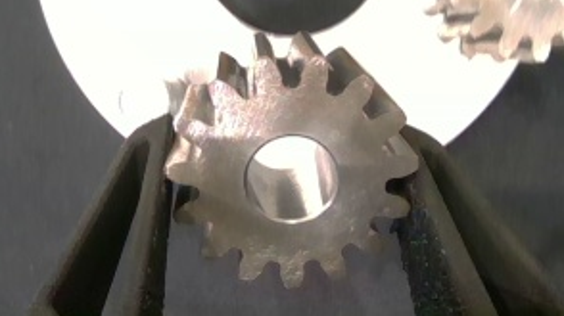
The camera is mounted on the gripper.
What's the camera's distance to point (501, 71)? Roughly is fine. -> Roughly 18 cm from the viewpoint.
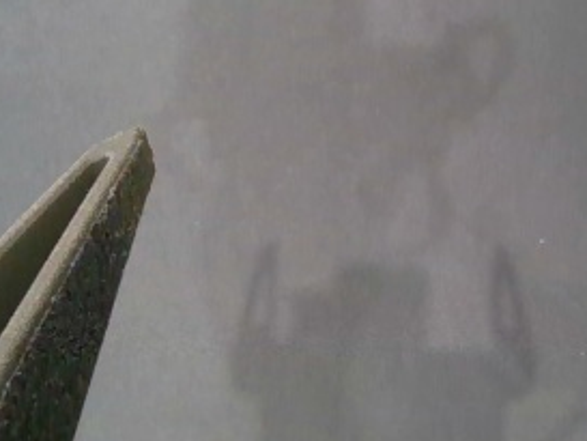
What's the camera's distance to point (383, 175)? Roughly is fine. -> Roughly 32 cm from the viewpoint.
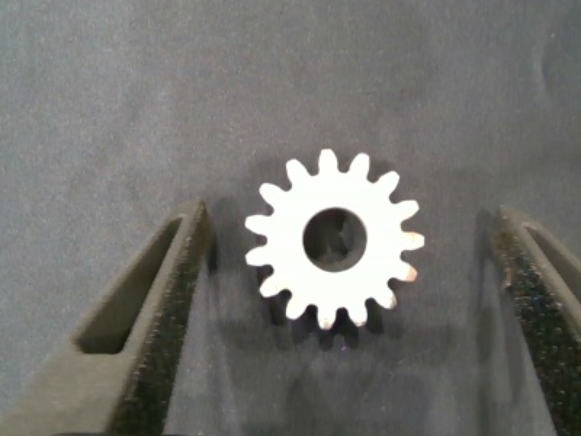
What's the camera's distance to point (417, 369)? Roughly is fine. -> Roughly 14 cm from the viewpoint.
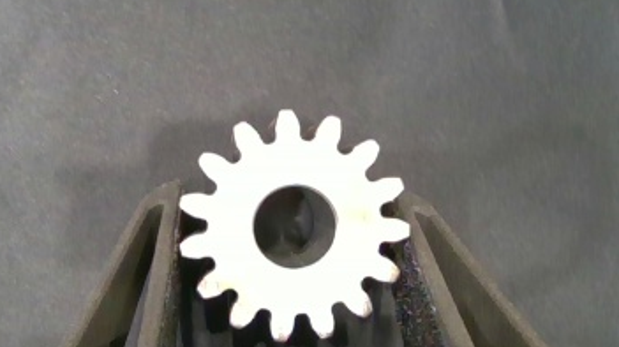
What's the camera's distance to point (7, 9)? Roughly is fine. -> Roughly 12 cm from the viewpoint.
